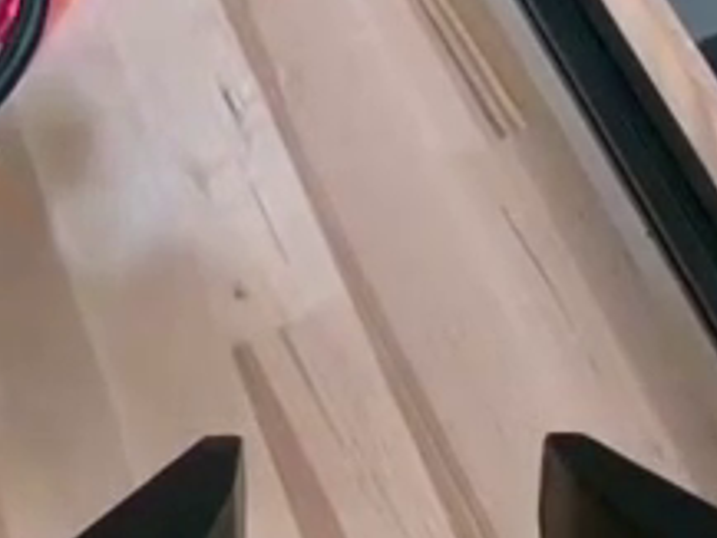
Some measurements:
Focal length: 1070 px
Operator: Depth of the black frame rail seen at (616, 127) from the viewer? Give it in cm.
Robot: It's 36.8 cm away.
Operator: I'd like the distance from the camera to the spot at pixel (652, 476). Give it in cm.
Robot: I'd say 9.6 cm.
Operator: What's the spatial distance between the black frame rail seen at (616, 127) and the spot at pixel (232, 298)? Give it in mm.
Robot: Roughly 143 mm in a straight line.
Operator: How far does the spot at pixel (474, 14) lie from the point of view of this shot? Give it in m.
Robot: I'd say 0.393 m.
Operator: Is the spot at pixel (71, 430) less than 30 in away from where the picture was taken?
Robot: yes
